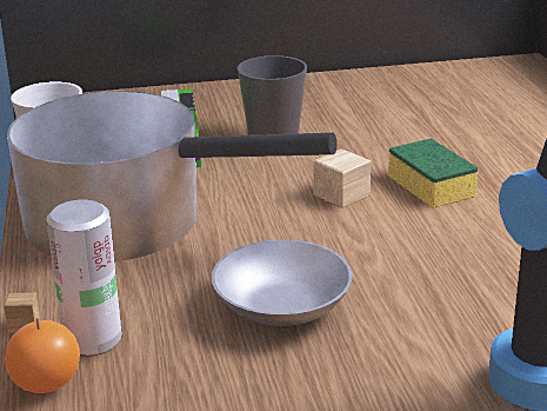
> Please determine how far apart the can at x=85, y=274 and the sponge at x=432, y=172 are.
Around 0.446 m
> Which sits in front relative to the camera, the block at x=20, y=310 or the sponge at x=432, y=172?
The block
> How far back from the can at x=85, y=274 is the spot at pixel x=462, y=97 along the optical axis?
Around 0.576 m
